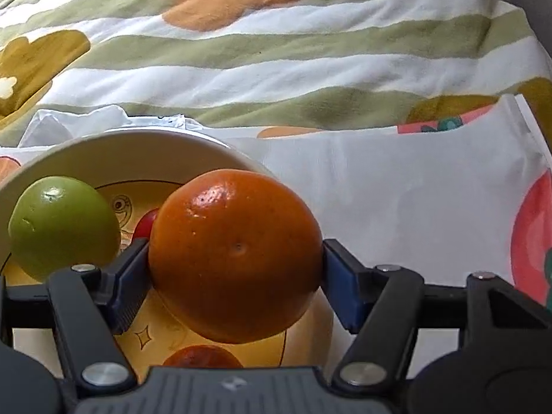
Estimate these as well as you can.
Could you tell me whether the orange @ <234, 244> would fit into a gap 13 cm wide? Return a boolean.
true
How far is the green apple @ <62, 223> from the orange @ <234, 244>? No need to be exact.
approximately 11 cm
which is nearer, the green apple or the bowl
the green apple
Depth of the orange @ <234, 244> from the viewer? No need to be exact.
approximately 12 cm
